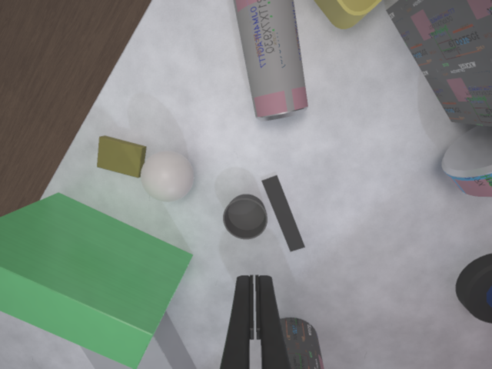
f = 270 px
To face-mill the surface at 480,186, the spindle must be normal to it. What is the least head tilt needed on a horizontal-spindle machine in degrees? 31 degrees.
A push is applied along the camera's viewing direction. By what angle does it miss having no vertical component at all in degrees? 72 degrees.
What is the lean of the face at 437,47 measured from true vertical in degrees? 0 degrees.
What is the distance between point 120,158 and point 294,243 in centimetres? 23.3 cm.
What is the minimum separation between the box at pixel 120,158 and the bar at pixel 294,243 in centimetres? 14.2 cm.
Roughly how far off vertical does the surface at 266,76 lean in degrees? 70 degrees.
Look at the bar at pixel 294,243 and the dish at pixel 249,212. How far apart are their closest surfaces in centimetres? 0.8 cm.
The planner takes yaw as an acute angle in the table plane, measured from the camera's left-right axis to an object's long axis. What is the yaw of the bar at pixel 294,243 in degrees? 68 degrees.
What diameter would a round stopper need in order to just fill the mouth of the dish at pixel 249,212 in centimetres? 4.9 cm.
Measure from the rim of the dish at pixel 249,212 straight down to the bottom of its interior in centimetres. 1.7 cm.
